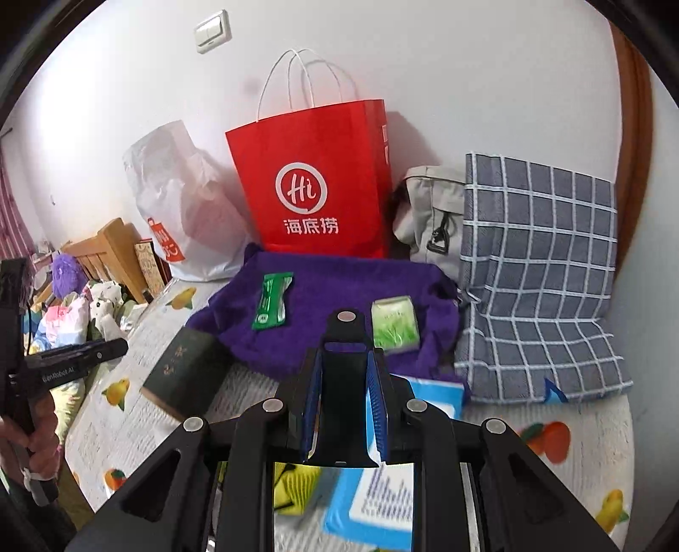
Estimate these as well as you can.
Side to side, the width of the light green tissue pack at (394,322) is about 55 millimetres.
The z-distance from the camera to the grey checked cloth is 253 millimetres.
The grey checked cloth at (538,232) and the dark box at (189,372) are 458 millimetres apart.
